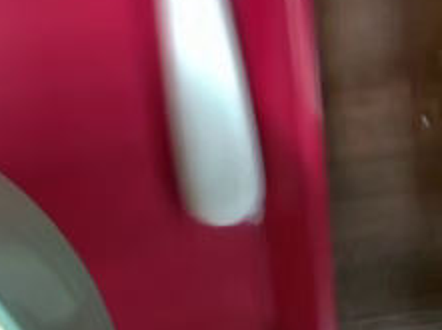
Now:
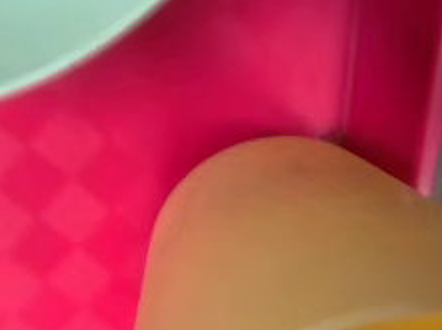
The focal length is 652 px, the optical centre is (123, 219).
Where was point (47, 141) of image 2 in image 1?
out of view
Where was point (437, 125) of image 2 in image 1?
out of view
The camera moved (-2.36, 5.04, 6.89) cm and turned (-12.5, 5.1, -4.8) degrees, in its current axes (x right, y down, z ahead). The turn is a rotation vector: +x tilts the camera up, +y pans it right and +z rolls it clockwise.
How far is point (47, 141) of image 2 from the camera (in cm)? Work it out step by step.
In image 1: out of view, so can't triangulate
Estimated depth: about 14.4 cm
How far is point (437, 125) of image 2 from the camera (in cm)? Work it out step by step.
In image 1: out of view, so can't triangulate
Estimated depth: about 13.6 cm
